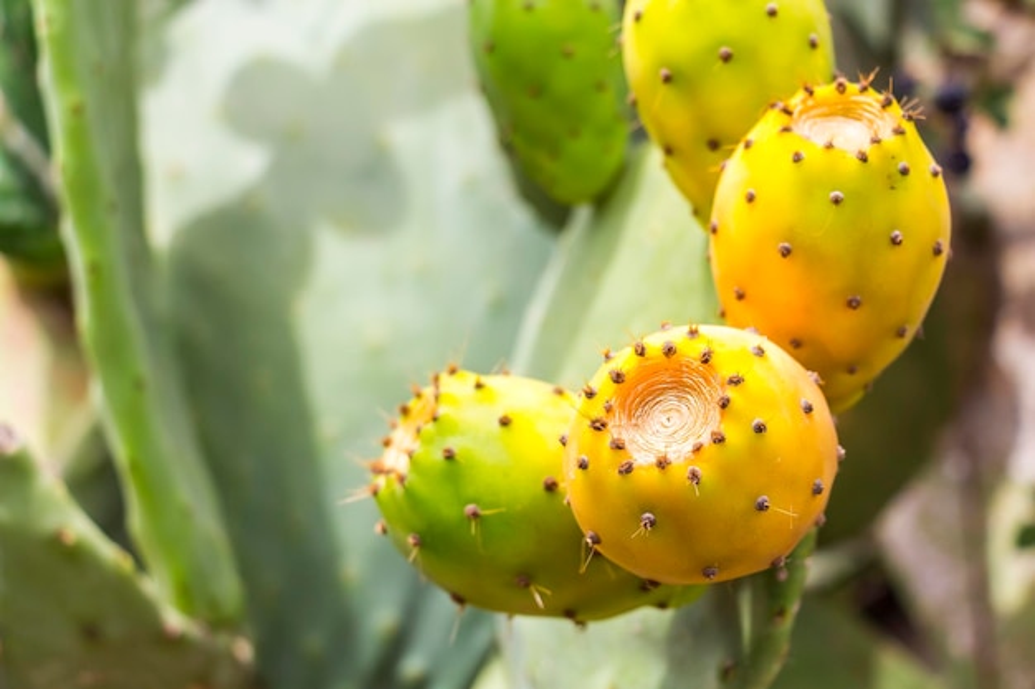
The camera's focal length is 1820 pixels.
Estimate the camera's range to the point at x=432, y=544. Report lengths in centimeters.
about 36.3 cm
Depth reading at the prickly pear fruit located at x=496, y=503? Report lengths in centimeters.
about 35.9 cm
The point at x=23, y=516 or the point at x=804, y=294: which one is nearer the camera?
the point at x=804, y=294
How far away does the point at x=716, y=379 sit from the point where this was shot? Report lengths in centimeters.
about 32.9 cm
How much distance lies between the point at x=804, y=294 and the prickly pear fruit located at x=496, y=503, point to point? Report lengths in centimeters.
about 7.3 cm
How far apart are the point at x=23, y=516 and the point at x=432, y=544 in real space, point to point? Report lengths in centimeters.
about 14.9 cm
